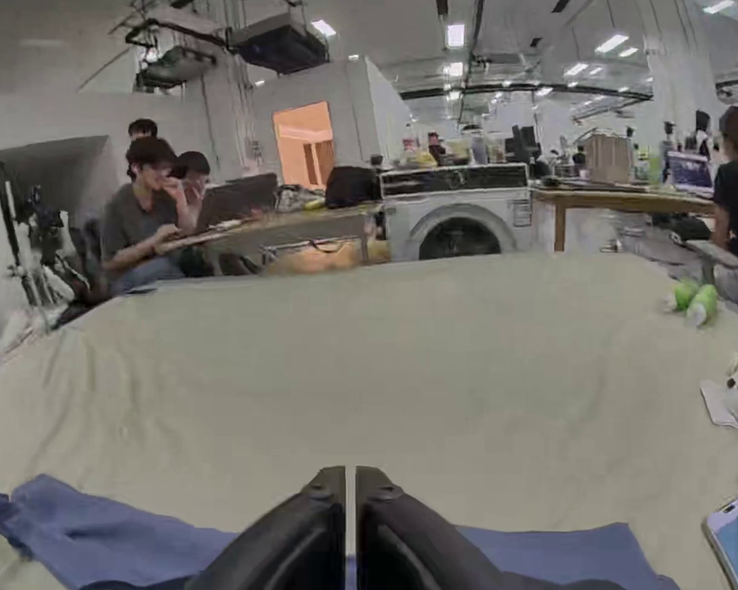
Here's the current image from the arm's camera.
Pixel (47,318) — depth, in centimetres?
219.6 centimetres
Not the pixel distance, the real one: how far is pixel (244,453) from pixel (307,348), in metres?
0.260 metres
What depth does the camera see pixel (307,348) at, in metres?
0.591 metres
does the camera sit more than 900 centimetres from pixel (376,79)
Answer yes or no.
No
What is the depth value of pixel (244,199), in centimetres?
151.5 centimetres
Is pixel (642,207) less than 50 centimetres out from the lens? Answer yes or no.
No
